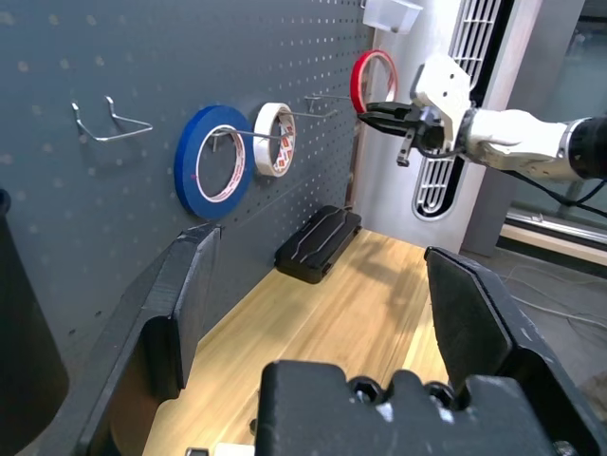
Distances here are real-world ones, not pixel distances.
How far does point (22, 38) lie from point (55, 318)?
18.2cm

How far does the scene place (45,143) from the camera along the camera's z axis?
0.774ft

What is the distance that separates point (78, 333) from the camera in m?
0.285

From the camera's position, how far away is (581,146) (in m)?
0.427

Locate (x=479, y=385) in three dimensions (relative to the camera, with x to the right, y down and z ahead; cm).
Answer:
(3.2, 2.7, 6.6)

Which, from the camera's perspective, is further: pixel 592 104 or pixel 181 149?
pixel 592 104

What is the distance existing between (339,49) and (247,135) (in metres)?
0.273

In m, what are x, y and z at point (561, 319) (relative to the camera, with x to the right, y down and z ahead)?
(0.966, 0.329, 1.377)

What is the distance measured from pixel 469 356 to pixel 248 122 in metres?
0.364

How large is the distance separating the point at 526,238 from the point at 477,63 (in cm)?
128.8

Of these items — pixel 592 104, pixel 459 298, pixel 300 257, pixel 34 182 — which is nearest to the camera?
pixel 459 298

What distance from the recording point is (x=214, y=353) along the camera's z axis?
46.8cm

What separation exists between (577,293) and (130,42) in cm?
178.5

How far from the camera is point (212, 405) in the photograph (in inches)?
16.07

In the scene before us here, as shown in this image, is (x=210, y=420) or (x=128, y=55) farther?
(x=210, y=420)

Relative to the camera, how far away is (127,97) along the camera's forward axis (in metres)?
0.279

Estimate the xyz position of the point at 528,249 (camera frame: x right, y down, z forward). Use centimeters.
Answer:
(112.2, 9.0, 183.0)

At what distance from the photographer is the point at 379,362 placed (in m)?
0.451

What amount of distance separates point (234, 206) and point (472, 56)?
0.717m

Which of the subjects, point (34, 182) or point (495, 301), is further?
point (34, 182)

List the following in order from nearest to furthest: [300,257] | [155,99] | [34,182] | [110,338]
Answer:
1. [110,338]
2. [34,182]
3. [155,99]
4. [300,257]

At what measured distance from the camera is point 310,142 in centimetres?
55.5

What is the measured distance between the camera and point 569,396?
69 mm
